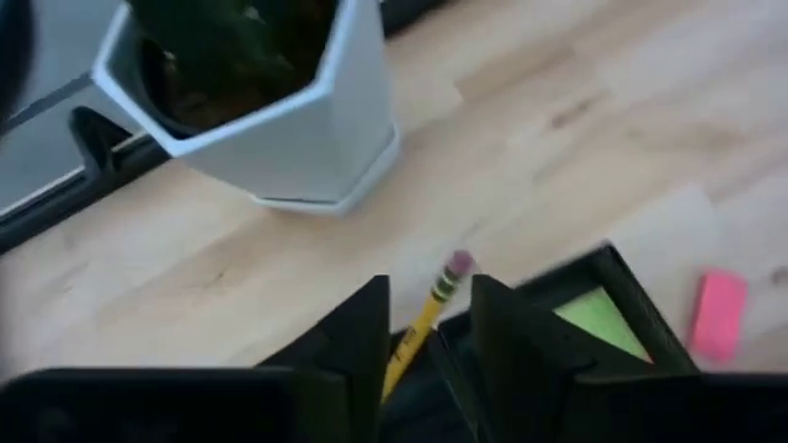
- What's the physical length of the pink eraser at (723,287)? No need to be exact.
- 5 cm.
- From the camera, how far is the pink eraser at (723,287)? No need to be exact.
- 23 cm.
